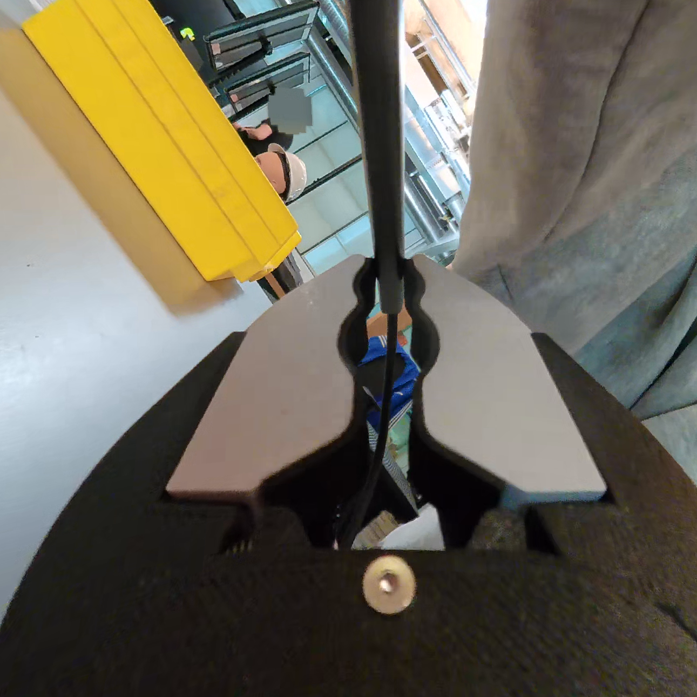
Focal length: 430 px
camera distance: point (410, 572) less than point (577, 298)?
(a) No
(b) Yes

(b) Yes

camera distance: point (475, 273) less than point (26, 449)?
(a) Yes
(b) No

(b) No

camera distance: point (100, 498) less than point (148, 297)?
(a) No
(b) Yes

(b) Yes

